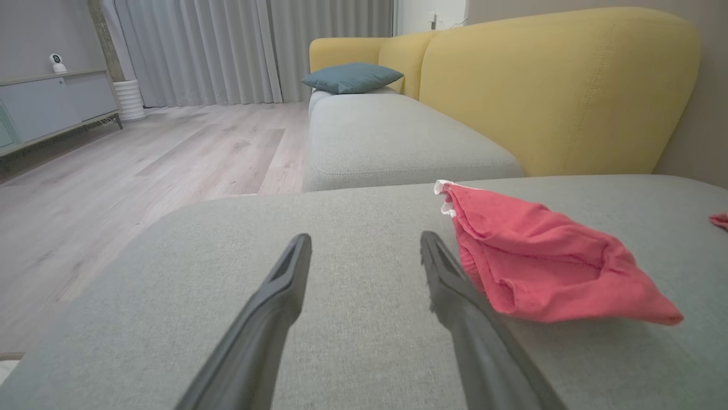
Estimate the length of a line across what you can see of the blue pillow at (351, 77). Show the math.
True span ~ 64.9 cm
Edge pixels: (301, 80), (402, 75)
Span in the image = sqrt((402 - 301)**2 + (80 - 75)**2) = 101 px
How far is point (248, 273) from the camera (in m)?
0.290
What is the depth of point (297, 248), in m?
0.094
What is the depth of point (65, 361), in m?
0.216
